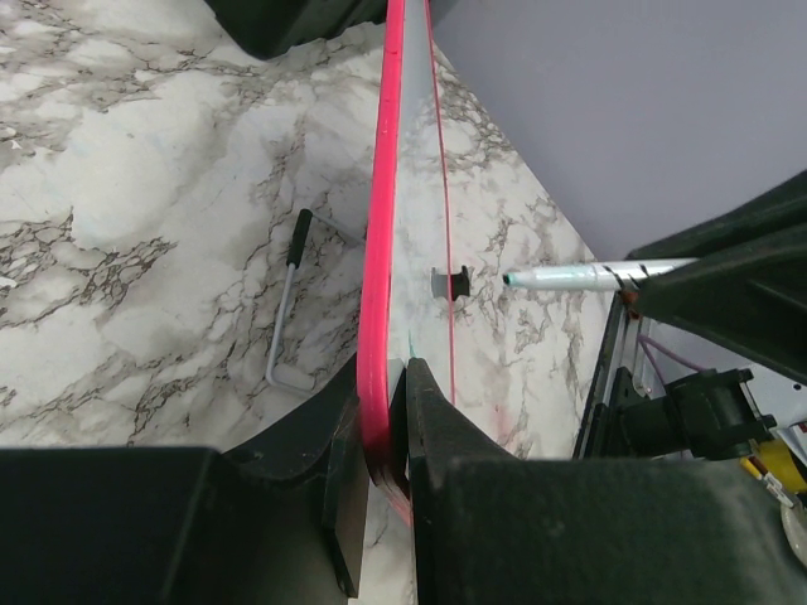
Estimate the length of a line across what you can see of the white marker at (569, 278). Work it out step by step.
Physical size: about 5.3 cm
Endpoints: (505, 281), (661, 274)
Apparent size = sqrt((661 - 505)^2 + (281 - 274)^2) = 156 px
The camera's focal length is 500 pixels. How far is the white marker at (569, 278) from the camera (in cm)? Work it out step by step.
Distance = focal length * physical size / apparent size = 500 * 5.3 / 156 = 17.0 cm
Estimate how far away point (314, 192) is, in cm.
41.7
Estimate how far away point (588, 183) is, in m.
0.752
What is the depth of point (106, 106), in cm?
32.1
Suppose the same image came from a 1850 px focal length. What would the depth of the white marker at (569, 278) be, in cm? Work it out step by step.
Distance = focal length * physical size / apparent size = 1850 * 5.3 / 156 = 62.9 cm
